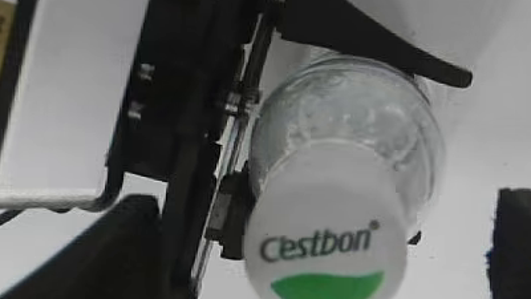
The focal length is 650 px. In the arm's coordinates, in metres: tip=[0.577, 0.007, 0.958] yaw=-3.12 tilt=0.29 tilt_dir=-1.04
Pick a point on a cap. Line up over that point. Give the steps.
Cap: pixel (325, 259)
Where the gripper would land: (328, 241)
Offset right in the image ≈ 0.000 m
Offset up in the image ≈ -0.004 m
Image right, in the arm's axes = (cos(yaw), sin(yaw)) = (cos(-3.12), sin(-3.12)) = (-1.000, -0.022)
Image up, in the arm's axes = (-sin(yaw), cos(yaw)) = (0.022, -1.000)
Move = offset right · image right + offset up · image up = 0.000 · (-1.000, -0.022) + (-0.004) · (0.022, -1.000) = (0.000, 0.004) m
Goal = tip + move = (0.577, 0.007) + (0.000, 0.004) = (0.577, 0.011) m
Distance to move = √(0.000² + 0.004²) = 0.004 m
Lined up before moving (within 0.02 m)? 0.004 < 0.02, so yes
